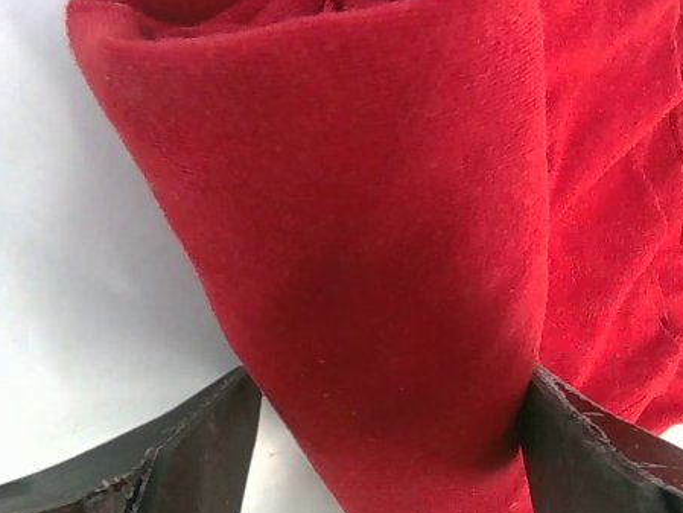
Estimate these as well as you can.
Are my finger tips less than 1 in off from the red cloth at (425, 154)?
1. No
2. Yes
1

